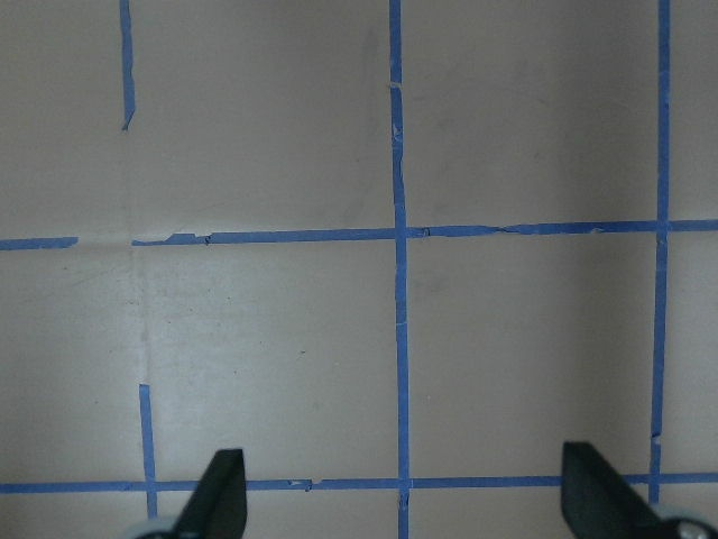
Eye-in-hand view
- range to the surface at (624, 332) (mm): 485
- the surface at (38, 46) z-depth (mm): 476
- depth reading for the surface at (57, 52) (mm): 476
